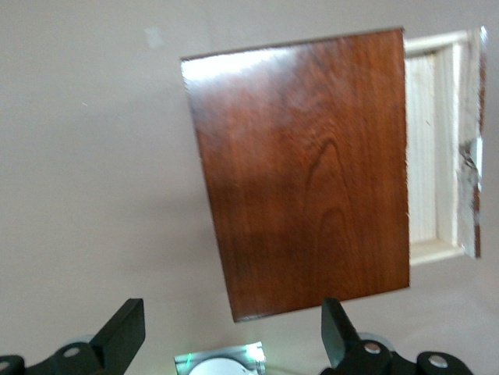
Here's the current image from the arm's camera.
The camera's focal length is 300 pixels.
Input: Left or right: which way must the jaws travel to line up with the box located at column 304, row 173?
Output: Right.
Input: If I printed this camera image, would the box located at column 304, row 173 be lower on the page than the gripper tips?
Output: No.
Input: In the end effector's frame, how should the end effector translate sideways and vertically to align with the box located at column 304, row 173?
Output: 2.9 inches right, then 2.6 inches up.
